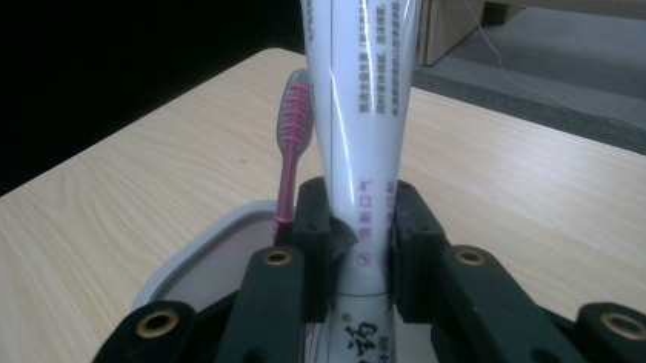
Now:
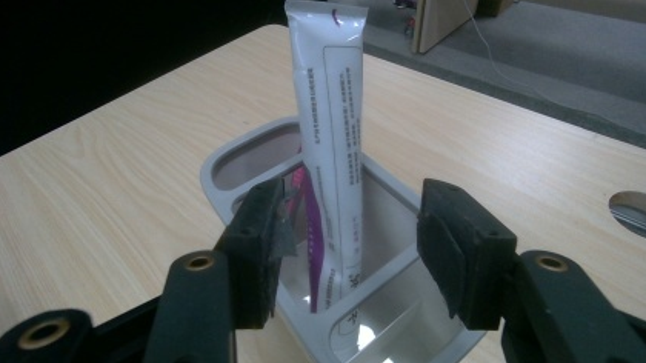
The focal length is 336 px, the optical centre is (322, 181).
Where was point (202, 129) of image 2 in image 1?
[194, 171]
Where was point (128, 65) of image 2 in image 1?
[122, 98]
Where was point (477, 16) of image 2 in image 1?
[484, 24]
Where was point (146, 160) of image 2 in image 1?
[132, 210]
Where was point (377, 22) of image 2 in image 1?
hidden
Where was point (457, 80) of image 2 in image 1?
[468, 91]
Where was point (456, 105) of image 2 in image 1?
[480, 131]
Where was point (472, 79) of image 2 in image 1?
[484, 89]
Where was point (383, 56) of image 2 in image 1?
hidden
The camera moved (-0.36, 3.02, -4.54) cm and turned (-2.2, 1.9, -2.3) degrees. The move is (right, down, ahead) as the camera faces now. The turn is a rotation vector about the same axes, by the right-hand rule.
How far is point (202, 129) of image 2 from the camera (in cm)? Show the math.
Match in image 1: (194, 171)
Lens distortion: small
With the camera's turn undone = (194, 171) rotated by (2.2, -1.9, 2.3) degrees = (182, 152)
Parallax in y = 152 − 129 = 23 px
Pixels from centre = 152 − 181 = -29 px
Depth = (focal length × move down − pixels from centre × move ahead) / parallax = (336 × 3.02 − (-29) × (-4.54)) / 23 = (1014.72 − 131.66) / 23 = 883.06 / 23 = 38.4 cm
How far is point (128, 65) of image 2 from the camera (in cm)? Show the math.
Match in image 1: (122, 98)
Lens distortion: small
With the camera's turn undone = (122, 98) rotated by (2.2, -1.9, 2.3) degrees = (108, 74)
Parallax in x = 108 − 128 = -20 px
Pixels from centre = 108 − 322 = -214 px
Depth = (focal length × move right − pixels from centre × move ahead) / parallax = (336 × (-0.36) − (-214) × (-4.54)) / (-20) = (-120.96 − 971.56) / (-20) = -1092.52 / (-20) = 54.6 cm
